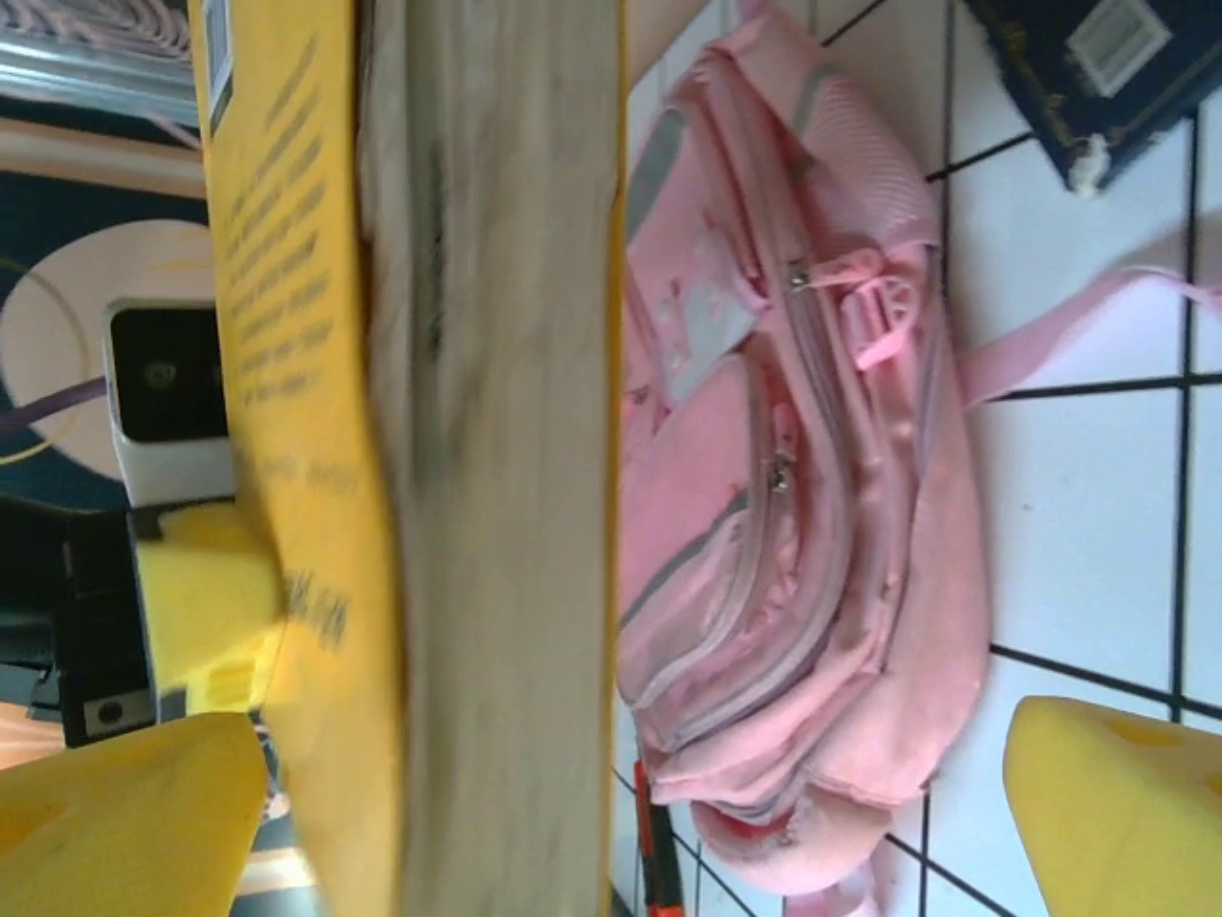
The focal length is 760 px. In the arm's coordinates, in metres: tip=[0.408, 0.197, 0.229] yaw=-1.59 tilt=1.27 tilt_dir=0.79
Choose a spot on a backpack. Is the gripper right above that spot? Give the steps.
Backpack: at (804, 587)
Spot straight below the gripper: right of the image
Offset right in the image ≈ -0.175 m
Offset up in the image ≈ 0.040 m
Image right, in the arm's axes = (cos(yaw), sin(yaw)) = (cos(-1.59), sin(-1.59)) = (-0.019, -1.000)
Image up, in the arm's axes = (-sin(yaw), cos(yaw)) = (1.000, -0.019)
Move = offset right × image right + offset up × image up = -0.175 × (-0.019, -1.000) + 0.040 × (1.000, -0.019) = (0.043, 0.174) m
New position = tip + move = (0.408, 0.197) + (0.043, 0.174) = (0.451, 0.371) m
Length of the move = √(0.043² + 0.174²) = 0.179 m
Lined up (within 0.02 m)? 0.179 ≥ 0.02, so no
